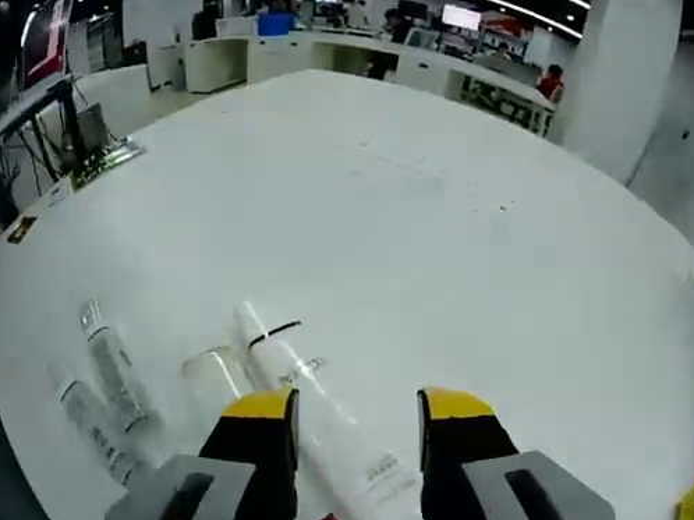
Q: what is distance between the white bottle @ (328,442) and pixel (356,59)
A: 3457 mm
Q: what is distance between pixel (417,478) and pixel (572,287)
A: 280 mm
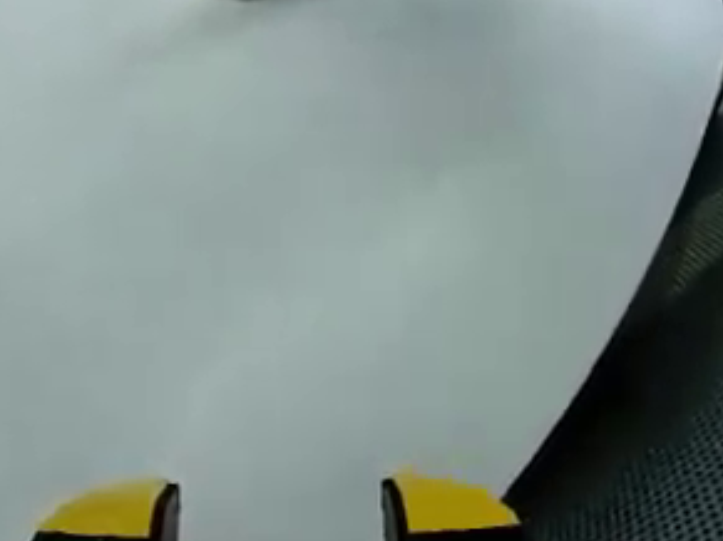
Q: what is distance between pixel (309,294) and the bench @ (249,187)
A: 66 mm
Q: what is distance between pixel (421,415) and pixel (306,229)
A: 91 mm
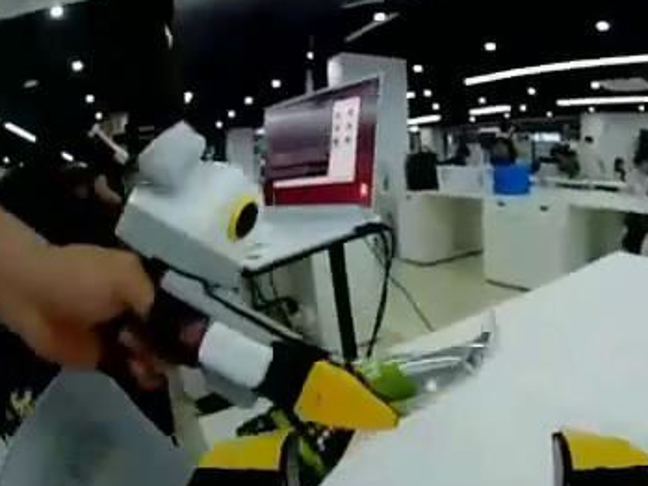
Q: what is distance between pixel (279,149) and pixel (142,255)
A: 648 mm
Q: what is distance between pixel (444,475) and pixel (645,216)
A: 3997 mm
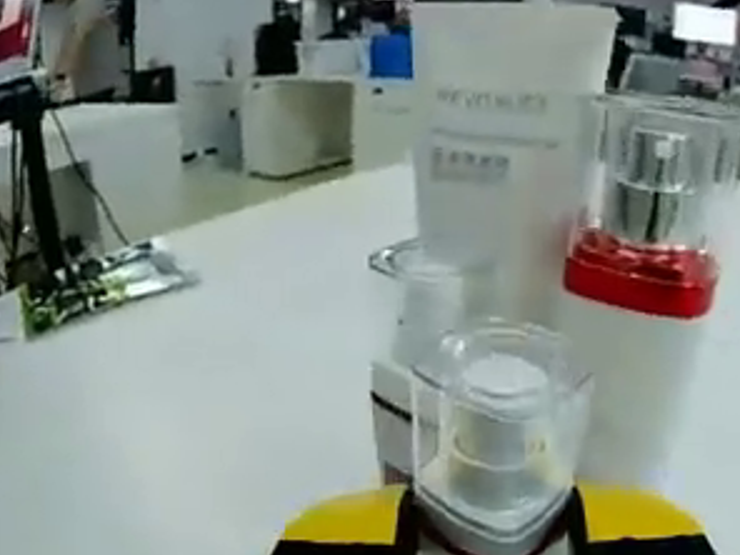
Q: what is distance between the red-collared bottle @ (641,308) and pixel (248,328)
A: 284 mm
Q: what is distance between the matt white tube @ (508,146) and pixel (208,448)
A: 200 mm
